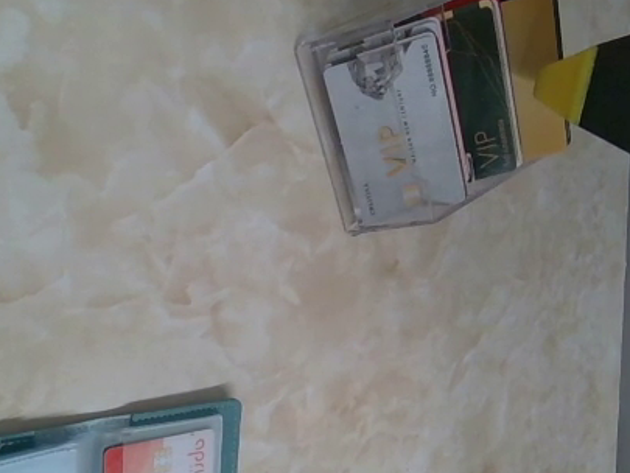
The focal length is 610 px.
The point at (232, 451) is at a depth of 286 mm.
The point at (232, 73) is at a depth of 286 mm.
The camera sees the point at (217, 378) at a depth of 286 mm.
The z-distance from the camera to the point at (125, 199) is 248 mm.
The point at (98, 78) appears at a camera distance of 239 mm.
